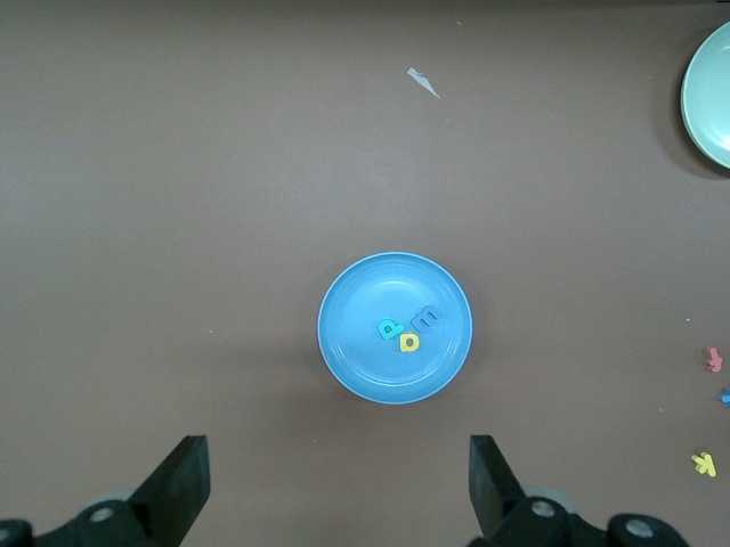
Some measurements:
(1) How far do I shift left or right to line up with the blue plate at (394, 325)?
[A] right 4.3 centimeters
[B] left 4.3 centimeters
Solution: A
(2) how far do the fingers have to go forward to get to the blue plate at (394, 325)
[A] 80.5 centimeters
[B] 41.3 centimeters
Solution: B
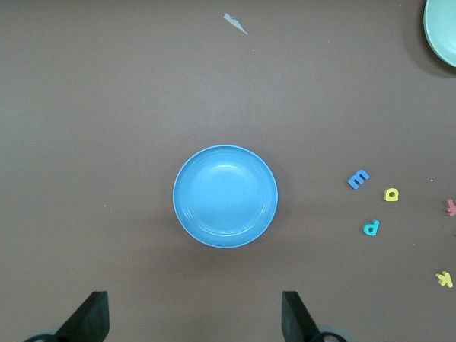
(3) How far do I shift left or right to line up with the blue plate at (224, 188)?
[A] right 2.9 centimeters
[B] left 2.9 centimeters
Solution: A
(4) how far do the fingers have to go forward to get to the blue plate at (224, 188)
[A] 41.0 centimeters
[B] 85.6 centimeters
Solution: A
